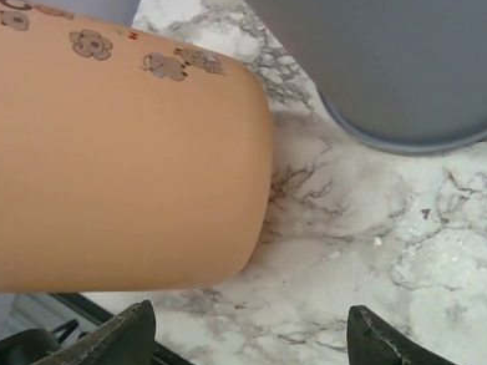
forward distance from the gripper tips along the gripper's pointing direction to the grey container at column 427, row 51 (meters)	0.212
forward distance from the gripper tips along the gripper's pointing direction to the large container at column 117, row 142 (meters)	0.180
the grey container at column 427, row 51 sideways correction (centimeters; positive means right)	10.8
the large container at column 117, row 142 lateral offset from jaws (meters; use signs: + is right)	-0.090
